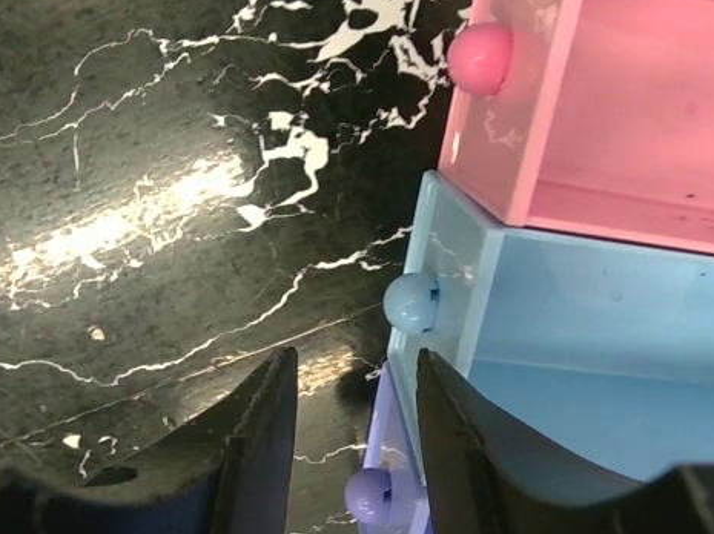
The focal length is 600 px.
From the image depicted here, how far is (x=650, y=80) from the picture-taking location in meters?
0.203

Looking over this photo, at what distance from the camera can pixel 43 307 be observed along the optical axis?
0.217 meters

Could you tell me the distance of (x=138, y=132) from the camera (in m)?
0.200

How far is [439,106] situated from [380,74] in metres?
0.023

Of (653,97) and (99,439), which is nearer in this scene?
(653,97)

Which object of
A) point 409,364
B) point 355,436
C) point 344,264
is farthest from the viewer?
point 355,436

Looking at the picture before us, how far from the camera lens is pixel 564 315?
23.1 centimetres

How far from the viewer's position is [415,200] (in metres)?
0.216

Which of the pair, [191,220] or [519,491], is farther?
[191,220]

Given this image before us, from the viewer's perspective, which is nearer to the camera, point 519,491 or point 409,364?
point 519,491

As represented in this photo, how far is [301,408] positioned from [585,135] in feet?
0.484

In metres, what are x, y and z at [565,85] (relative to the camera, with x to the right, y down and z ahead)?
(0.070, -0.061, 0.201)

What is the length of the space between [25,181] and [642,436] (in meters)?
0.231

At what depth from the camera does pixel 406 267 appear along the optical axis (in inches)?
8.56

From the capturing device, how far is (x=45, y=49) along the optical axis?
189mm

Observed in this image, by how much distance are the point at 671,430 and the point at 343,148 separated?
0.512 feet

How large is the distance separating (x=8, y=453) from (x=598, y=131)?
0.833 ft

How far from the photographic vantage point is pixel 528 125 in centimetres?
13.2

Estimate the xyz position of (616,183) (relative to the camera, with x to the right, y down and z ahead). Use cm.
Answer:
(9.2, -3.0, 21.3)

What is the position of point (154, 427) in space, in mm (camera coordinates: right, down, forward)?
(-81, 64, 237)

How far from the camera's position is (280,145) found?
0.674ft

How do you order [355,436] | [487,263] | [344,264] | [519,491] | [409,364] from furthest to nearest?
1. [355,436]
2. [344,264]
3. [409,364]
4. [487,263]
5. [519,491]

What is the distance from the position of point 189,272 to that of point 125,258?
23mm
